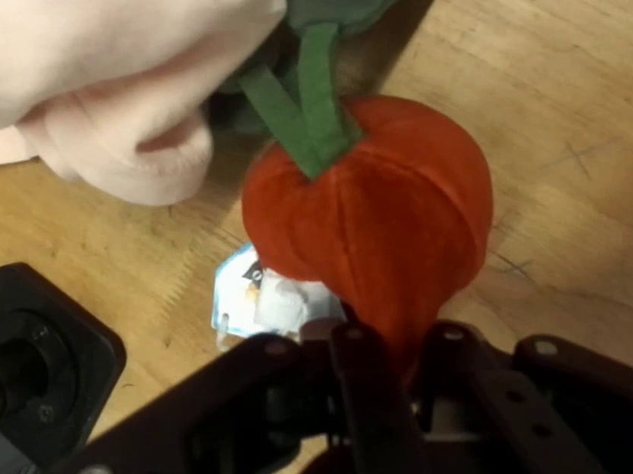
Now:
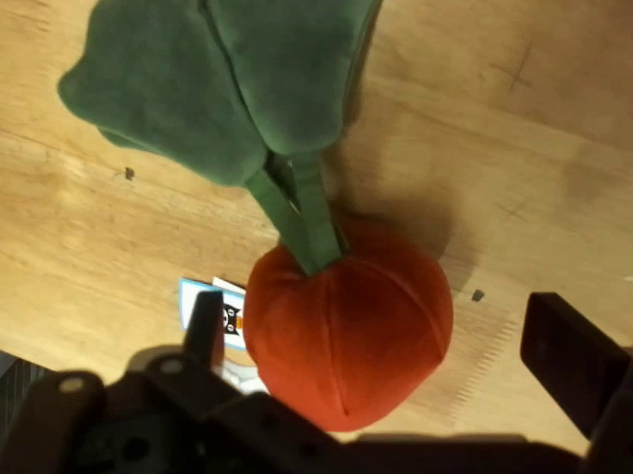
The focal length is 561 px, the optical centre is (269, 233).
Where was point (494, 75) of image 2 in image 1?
out of view
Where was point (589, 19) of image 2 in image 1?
out of view
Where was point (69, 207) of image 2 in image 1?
hidden
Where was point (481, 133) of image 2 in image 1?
out of view
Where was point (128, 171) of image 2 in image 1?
hidden
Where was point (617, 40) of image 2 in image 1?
out of view
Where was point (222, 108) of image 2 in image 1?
moved
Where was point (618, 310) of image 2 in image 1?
out of view
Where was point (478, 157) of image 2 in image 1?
out of view
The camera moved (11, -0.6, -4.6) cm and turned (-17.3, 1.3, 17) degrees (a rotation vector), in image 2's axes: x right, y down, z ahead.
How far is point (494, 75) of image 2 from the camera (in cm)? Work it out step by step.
Match in image 1: out of view, so can't triangulate
Depth ≈ 19.3 cm
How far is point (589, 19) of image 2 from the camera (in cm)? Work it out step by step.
Match in image 1: out of view, so can't triangulate
Depth ≈ 17.7 cm
